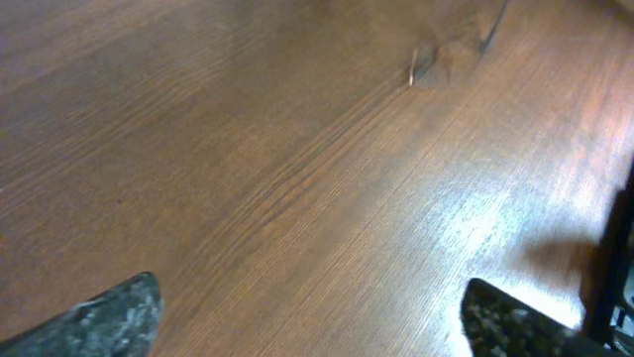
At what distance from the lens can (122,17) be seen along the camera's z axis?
0.370m

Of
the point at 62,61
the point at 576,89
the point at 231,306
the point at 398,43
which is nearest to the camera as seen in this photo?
the point at 231,306

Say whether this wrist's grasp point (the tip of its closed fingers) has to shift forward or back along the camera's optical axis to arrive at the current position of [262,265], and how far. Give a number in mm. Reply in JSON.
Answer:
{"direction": "forward", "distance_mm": 201}

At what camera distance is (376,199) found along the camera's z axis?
35.0 centimetres

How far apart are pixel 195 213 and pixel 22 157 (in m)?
0.161

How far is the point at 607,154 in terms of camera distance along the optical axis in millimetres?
470

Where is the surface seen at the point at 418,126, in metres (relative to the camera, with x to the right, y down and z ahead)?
(0.127, -0.067, 0.405)

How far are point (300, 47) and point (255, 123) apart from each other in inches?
5.24

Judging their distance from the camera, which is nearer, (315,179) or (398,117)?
(315,179)

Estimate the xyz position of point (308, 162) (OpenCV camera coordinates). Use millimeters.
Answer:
(-10, -19, 349)

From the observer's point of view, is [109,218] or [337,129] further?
[337,129]

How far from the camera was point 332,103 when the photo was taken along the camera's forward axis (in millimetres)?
388

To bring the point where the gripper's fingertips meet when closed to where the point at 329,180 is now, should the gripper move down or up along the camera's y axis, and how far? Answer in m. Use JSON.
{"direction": "up", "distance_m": 0.032}

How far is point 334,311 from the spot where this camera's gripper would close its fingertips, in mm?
217

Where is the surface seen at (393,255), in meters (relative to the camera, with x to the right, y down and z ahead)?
(0.078, 0.078, 0.329)

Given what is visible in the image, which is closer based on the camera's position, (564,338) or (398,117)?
(564,338)

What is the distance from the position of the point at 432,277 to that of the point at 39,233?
0.360 meters

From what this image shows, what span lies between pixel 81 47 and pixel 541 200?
567 mm

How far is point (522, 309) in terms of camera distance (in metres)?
0.070

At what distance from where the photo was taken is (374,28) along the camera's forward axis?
1.513 ft

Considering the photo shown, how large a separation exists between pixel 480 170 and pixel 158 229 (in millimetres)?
370

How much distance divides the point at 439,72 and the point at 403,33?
0.263 feet

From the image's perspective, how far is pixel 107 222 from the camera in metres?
0.281

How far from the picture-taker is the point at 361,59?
42.9cm

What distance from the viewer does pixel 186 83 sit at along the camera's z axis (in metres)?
0.354

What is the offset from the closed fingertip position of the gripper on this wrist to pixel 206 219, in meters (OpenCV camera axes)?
(-0.103, 0.004, 0.206)

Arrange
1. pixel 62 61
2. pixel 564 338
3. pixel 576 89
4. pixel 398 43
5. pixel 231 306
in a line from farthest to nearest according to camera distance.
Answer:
pixel 576 89 → pixel 398 43 → pixel 62 61 → pixel 231 306 → pixel 564 338
